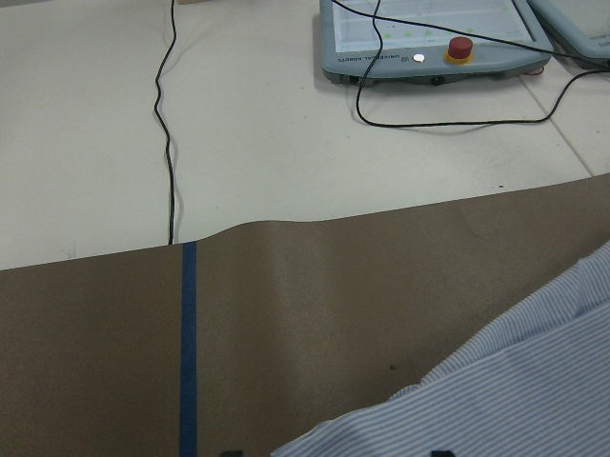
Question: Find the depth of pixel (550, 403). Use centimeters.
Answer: It's roughly 24.3 centimeters from the lens.

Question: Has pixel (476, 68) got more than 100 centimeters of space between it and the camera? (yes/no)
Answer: no

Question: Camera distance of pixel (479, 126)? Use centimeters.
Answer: 53.7 centimeters.

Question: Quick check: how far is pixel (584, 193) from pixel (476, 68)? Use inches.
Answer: It's about 11.5 inches.

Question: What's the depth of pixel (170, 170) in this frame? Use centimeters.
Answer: It's about 52.2 centimeters away.

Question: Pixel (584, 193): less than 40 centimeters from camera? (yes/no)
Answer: yes

